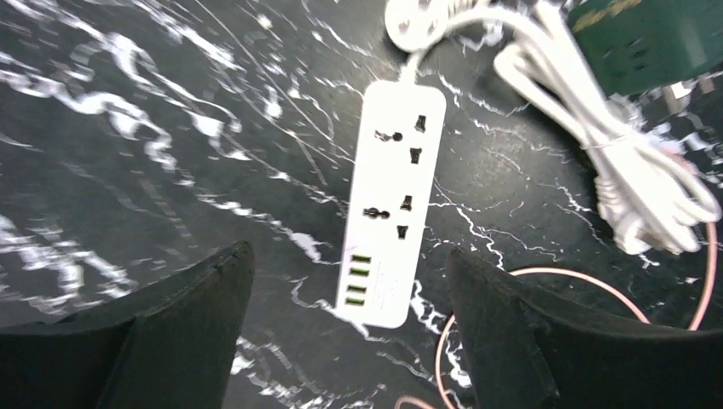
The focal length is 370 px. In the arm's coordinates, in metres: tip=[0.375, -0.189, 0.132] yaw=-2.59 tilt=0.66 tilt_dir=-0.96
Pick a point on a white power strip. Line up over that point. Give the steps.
White power strip: at (405, 106)
Spot straight below the gripper: (357, 206)
Error right in the image ≈ 0.028 m
Error up in the image ≈ 0.061 m
Image right, in the arm's axes = (cos(yaw), sin(yaw)) = (cos(-2.59), sin(-2.59)) = (-0.852, -0.524)
Image up, in the arm's axes = (-sin(yaw), cos(yaw)) = (0.524, -0.852)
Move = error right * image right + error up * image up = 0.028 * (-0.852, -0.524) + 0.061 * (0.524, -0.852) = (0.008, -0.067) m
Target = tip + move = (0.375, -0.189) + (0.008, -0.067) = (0.383, -0.256) m
Length of the move = sqrt(0.008^2 + (-0.067)^2) = 0.067 m
Already lined up (within 0.02 m)? 0.067 >= 0.02, so no
